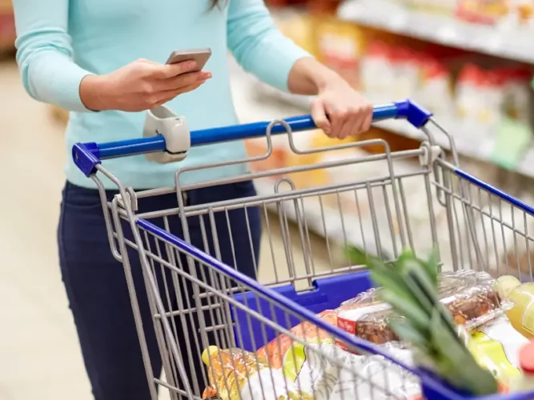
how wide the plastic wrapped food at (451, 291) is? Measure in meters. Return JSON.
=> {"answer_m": 0.118}
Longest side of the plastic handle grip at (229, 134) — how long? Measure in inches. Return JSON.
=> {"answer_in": 22.4}
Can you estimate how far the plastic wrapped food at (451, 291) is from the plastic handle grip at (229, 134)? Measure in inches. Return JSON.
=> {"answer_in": 17.7}
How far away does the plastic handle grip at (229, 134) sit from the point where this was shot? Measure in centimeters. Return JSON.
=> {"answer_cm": 246.8}
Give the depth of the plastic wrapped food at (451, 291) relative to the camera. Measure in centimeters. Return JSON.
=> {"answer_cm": 232.5}
